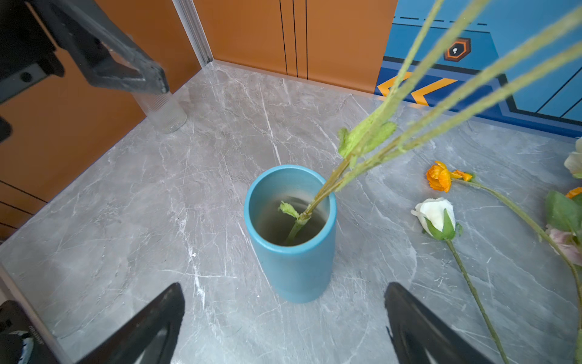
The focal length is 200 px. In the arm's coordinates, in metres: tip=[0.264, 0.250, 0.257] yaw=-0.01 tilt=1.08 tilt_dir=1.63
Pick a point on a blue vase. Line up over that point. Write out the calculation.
Blue vase: at (296, 267)
Spot straight below the gripper: (304, 316)
Offset right in the picture: about 0.003 m
Offset up in the picture: about 0.023 m
Picture right, in the arm's axes = (cos(yaw), sin(yaw)) = (cos(-0.01), sin(-0.01)) = (1.000, -0.010)
Picture up, in the arm's axes = (-sin(yaw), cos(yaw)) = (0.010, 1.000)
Move = offset right * picture right + offset up * picture up = 0.003 * (1.000, -0.010) + 0.023 * (0.010, 1.000) = (0.003, 0.023) m
New position = tip + move = (0.264, 0.250) + (0.003, 0.023) = (0.267, 0.273) m
Distance to move = sqrt(0.003^2 + 0.023^2) = 0.023 m
Lined up already (within 0.02 m)? 0.023 >= 0.02, so no
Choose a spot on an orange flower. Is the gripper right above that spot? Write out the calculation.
Orange flower: at (439, 176)
Spot straight below the gripper: (304, 316)
Offset right in the picture: about 0.252 m
Offset up in the picture: about 0.189 m
Picture right, in the arm's axes = (cos(yaw), sin(yaw)) = (cos(-0.01), sin(-0.01)) = (1.000, -0.010)
Picture up, in the arm's axes = (-sin(yaw), cos(yaw)) = (0.010, 1.000)
Move = offset right * picture right + offset up * picture up = 0.252 * (1.000, -0.010) + 0.189 * (0.010, 1.000) = (0.254, 0.186) m
New position = tip + move = (0.264, 0.250) + (0.254, 0.186) = (0.518, 0.436) m
Distance to move = sqrt(0.254^2 + 0.186^2) = 0.315 m
Lined up (within 0.02 m)? 0.315 >= 0.02, so no
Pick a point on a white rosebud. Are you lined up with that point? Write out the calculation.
White rosebud: at (431, 209)
Spot straight below the gripper: (304, 316)
Offset right in the picture: about 0.210 m
Offset up in the picture: about 0.127 m
Picture right, in the arm's axes = (cos(yaw), sin(yaw)) = (cos(-0.01), sin(-0.01)) = (1.000, -0.010)
Picture up, in the arm's axes = (-sin(yaw), cos(yaw)) = (0.010, 1.000)
Move = offset right * picture right + offset up * picture up = 0.210 * (1.000, -0.010) + 0.127 * (0.010, 1.000) = (0.211, 0.125) m
New position = tip + move = (0.264, 0.250) + (0.211, 0.125) = (0.475, 0.375) m
Distance to move = sqrt(0.211^2 + 0.125^2) = 0.245 m
Lined up (within 0.02 m)? 0.245 >= 0.02, so no
